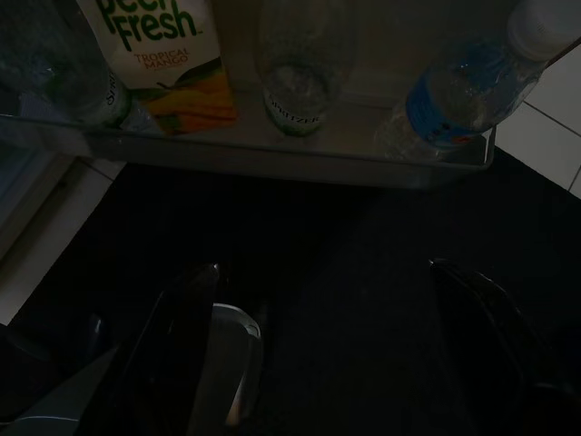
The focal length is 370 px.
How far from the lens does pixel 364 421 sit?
57.7 cm

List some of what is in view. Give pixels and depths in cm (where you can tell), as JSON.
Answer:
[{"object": "dark mat", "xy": [364, 236], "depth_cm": 62.3}, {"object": "blue-labelled water bottle", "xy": [459, 96]}, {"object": "Peel Fresh juice carton", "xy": [168, 55], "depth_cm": 20.7}]

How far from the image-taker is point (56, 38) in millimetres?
200

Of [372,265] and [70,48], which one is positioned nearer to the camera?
[70,48]

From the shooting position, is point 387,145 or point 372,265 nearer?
point 387,145

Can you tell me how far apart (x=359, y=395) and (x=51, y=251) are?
55.5 cm

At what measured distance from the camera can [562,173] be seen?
68.2 centimetres

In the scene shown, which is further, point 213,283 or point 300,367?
point 300,367

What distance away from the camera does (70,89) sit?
0.227m

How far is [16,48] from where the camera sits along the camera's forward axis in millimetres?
194

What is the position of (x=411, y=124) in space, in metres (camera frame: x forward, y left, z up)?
(0.253, -0.085, 0.060)

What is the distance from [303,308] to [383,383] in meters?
0.178

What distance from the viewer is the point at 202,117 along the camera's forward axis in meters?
0.286

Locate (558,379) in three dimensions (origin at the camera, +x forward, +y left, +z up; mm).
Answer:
(62, -46, -29)

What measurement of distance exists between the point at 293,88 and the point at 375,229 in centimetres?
42.3

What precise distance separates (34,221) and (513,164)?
0.842 metres

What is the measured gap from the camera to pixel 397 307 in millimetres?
612

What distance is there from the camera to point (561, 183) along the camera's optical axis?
0.678 metres
